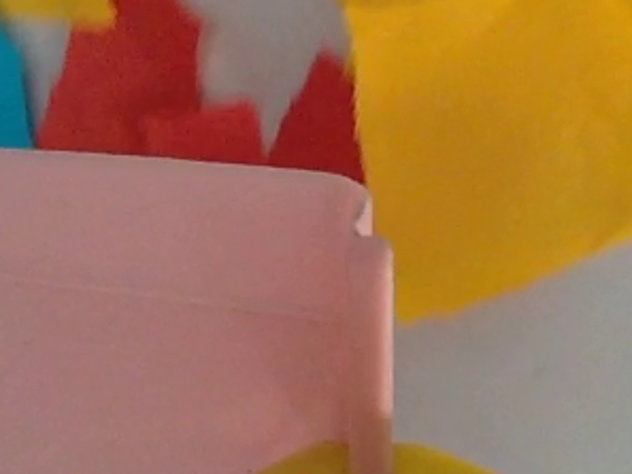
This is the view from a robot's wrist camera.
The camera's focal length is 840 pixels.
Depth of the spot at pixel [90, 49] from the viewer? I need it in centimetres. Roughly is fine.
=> ~19 centimetres.
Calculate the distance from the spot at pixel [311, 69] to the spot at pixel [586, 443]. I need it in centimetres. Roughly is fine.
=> ~10 centimetres.
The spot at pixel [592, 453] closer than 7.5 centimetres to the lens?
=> No.
